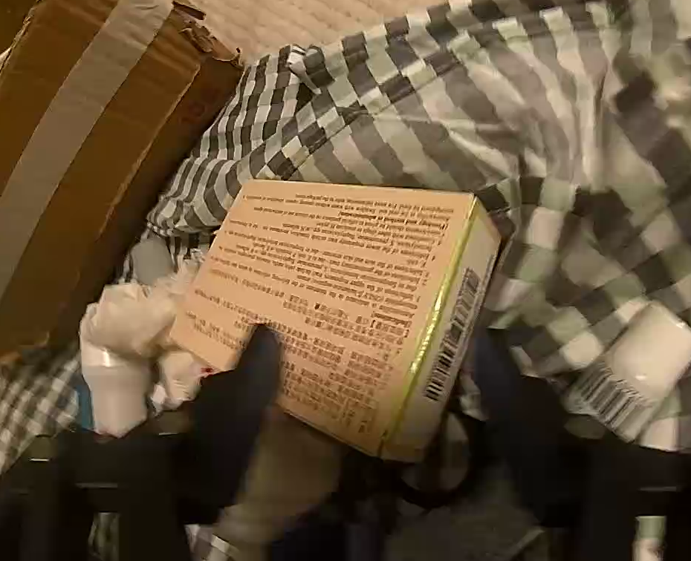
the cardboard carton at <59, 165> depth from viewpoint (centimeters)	20.8
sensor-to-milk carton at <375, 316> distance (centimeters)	Not in this picture
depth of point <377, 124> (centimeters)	14.7
